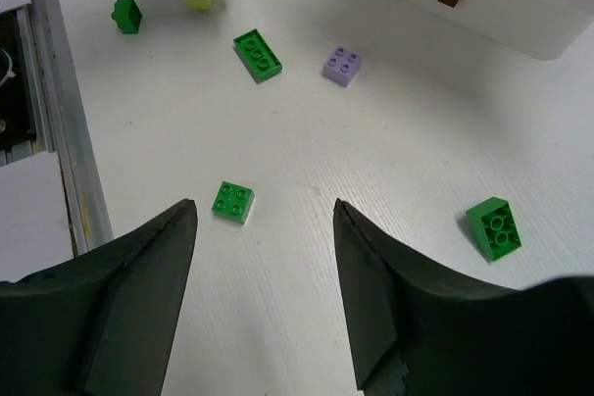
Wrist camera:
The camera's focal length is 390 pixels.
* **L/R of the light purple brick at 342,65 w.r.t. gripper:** right
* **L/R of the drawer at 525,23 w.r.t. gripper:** right
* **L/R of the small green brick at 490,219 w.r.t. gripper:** right
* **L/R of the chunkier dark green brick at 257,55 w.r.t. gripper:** left
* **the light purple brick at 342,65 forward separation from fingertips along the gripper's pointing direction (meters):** 0.268
